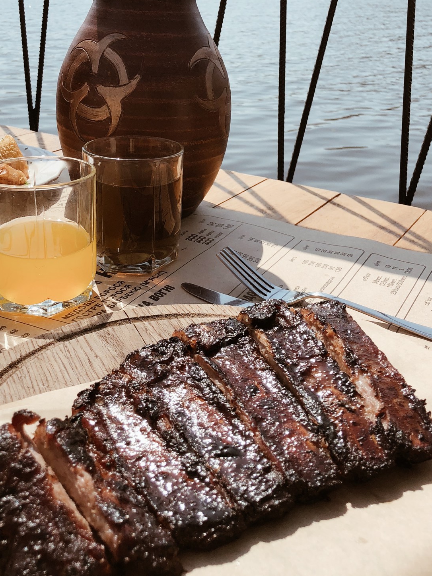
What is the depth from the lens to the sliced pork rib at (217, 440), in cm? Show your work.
Edge pixels: (142, 348), (271, 518)
Actual span across the view ~ 10.2 cm
Apparent span = sqrt((271 - 142)**2 + (518 - 348)**2) = 213 px
Focal length ~ 700 px
Depth = focal length * actual span / apparent span = 700 * 10.2 / 213 = 33.5 cm
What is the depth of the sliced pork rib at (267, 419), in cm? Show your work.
Edge pixels: (203, 322), (327, 491)
Actual span across the view ~ 10.3 cm
Apparent span = sqrt((327 - 203)**2 + (491 - 322)**2) = 210 px
Depth = focal length * actual span / apparent span = 700 * 10.3 / 210 = 34.3 cm
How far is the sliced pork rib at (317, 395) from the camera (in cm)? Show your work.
Edge pixels: (269, 300), (384, 468)
Actual span across the view ~ 10.3 cm
Apparent span = sqrt((384 - 269)**2 + (468 - 300)**2) = 204 px
Depth = focal length * actual span / apparent span = 700 * 10.3 / 204 = 35.3 cm
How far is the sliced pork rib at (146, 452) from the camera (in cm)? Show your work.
Edge pixels: (92, 386), (220, 544)
Actual span across the view ~ 9.0 cm
Apparent span = sqrt((220 - 92)**2 + (544 - 386)**2) = 203 px
Depth = focal length * actual span / apparent span = 700 * 9.0 / 203 = 31.0 cm
